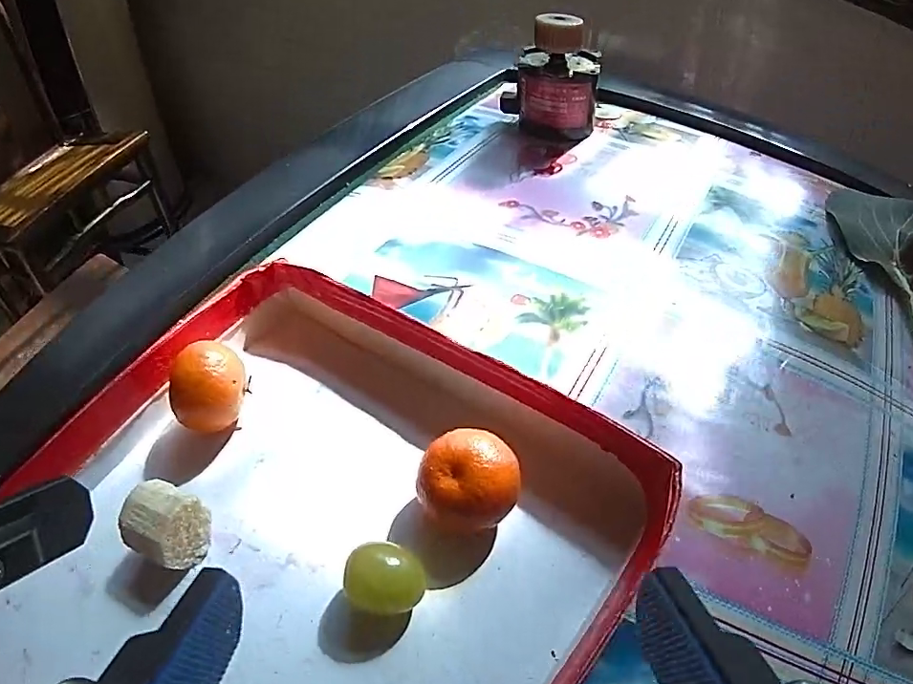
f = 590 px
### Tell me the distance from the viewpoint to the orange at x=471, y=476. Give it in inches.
7.3 inches

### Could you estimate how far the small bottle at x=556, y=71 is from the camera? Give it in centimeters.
34.5 centimeters

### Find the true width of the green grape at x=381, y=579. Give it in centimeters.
2.5 centimeters

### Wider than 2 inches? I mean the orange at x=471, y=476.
no

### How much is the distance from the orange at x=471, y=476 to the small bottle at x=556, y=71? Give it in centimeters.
31.1 centimeters

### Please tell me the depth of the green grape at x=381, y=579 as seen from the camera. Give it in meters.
0.176 meters

